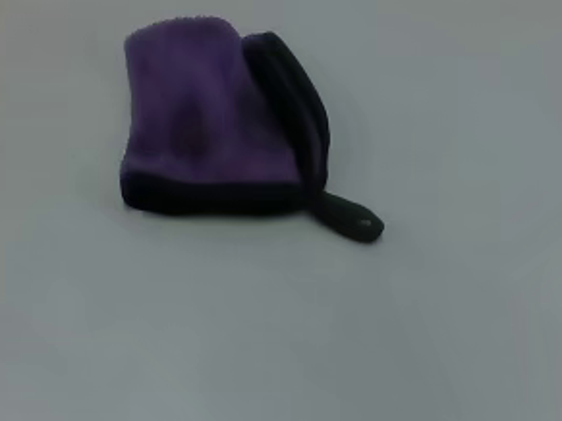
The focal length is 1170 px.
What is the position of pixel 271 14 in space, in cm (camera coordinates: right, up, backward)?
(-0.6, 10.9, -66.2)

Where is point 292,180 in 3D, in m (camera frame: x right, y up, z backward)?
(0.006, 0.014, -0.566)

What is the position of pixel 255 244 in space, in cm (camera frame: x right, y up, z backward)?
(-1.2, -1.6, -56.9)

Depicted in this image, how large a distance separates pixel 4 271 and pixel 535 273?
25.3 centimetres

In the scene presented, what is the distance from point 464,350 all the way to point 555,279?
0.061 m

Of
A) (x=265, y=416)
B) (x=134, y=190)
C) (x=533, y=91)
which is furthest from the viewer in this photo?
(x=533, y=91)

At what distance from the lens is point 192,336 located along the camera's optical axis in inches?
21.13

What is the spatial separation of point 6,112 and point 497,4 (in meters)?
0.277

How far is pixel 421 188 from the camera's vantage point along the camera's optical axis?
0.593m

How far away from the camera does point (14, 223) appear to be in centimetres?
57.1

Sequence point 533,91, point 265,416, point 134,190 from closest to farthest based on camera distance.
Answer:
point 265,416, point 134,190, point 533,91

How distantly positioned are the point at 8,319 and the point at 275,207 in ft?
0.451

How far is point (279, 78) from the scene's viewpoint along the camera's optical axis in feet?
1.925

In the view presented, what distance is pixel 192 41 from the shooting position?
61.0 centimetres

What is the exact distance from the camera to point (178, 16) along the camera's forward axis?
2.162ft

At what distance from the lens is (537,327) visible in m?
0.547

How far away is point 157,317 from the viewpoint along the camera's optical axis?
1.778 feet

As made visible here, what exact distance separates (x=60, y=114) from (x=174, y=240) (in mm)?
101

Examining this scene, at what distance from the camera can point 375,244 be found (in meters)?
0.572

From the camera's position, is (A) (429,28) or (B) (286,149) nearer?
(B) (286,149)

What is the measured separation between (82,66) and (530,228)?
0.250 meters

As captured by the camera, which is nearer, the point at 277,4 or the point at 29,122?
the point at 29,122
